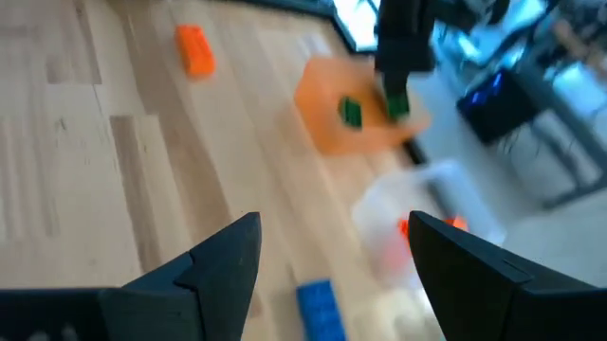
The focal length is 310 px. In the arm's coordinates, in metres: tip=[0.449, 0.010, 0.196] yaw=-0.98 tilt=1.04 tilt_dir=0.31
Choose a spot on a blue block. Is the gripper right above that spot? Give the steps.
Blue block: at (319, 309)
Going straight down, the gripper lands at: (218, 317)
Error right in the picture: about 0.089 m
Error up in the picture: about 0.012 m
Picture right, in the arm's axes = (cos(yaw), sin(yaw)) = (cos(-0.98), sin(-0.98)) = (0.557, -0.830)
Picture up, in the arm's axes = (-sin(yaw), cos(yaw)) = (0.830, 0.557)
Move = error right * picture right + error up * picture up = 0.089 * (0.557, -0.830) + 0.012 * (0.830, 0.557) = (0.060, -0.067) m
Goal = tip + move = (0.449, 0.010) + (0.060, -0.067) = (0.509, -0.057) m
Distance to move = sqrt(0.060^2 + (-0.067)^2) = 0.090 m
Lined up (within 0.02 m)? 0.090 >= 0.02, so no
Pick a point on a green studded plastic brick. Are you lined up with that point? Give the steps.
Green studded plastic brick: at (351, 112)
Going straight down, the gripper lands at: (218, 317)
Error right in the picture: about 0.144 m
Error up in the picture: about 0.294 m
Picture right, in the arm's axes = (cos(yaw), sin(yaw)) = (cos(-0.98), sin(-0.98)) = (0.557, -0.830)
Picture up, in the arm's axes = (-sin(yaw), cos(yaw)) = (0.830, 0.557)
Move = error right * picture right + error up * picture up = 0.144 * (0.557, -0.830) + 0.294 * (0.830, 0.557) = (0.324, 0.044) m
Goal = tip + move = (0.449, 0.010) + (0.324, 0.044) = (0.773, 0.054) m
Distance to move = sqrt(0.324^2 + 0.044^2) = 0.327 m
Lined up (within 0.02 m)? 0.327 >= 0.02, so no
